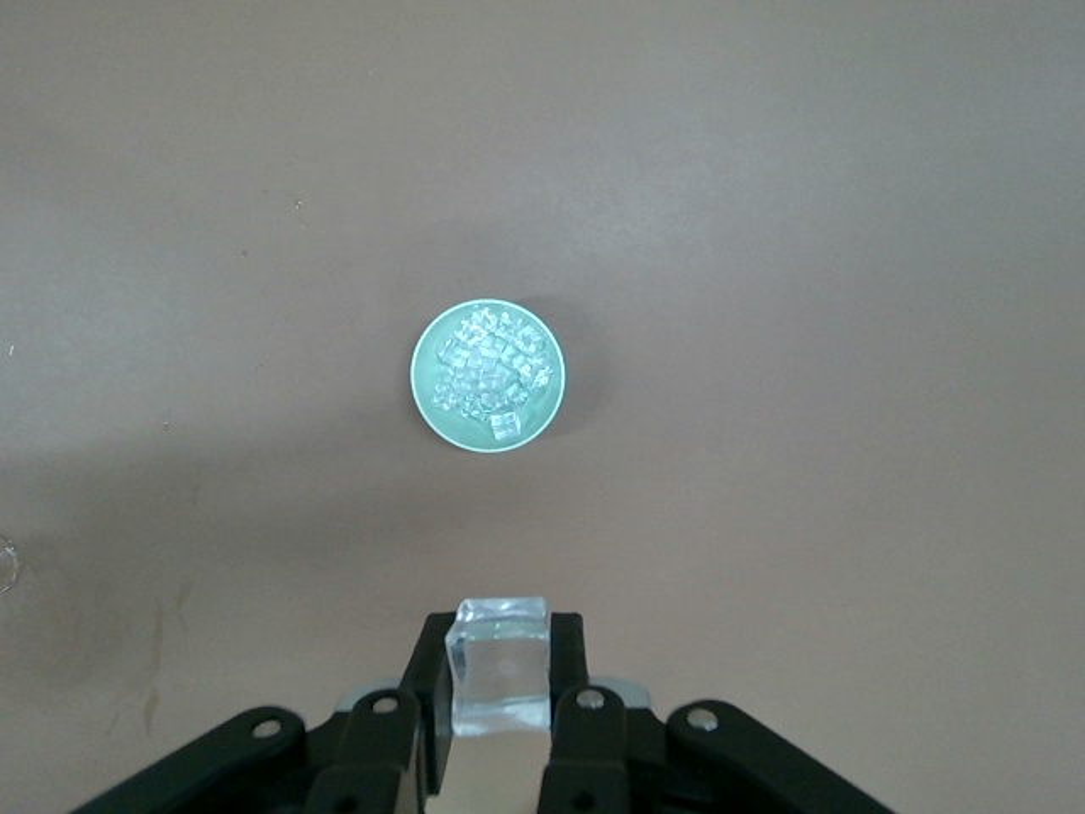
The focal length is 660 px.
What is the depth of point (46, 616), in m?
0.668
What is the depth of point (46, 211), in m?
0.594
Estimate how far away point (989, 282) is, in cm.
59.8
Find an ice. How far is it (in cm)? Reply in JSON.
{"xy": [490, 373], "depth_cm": 58.9}
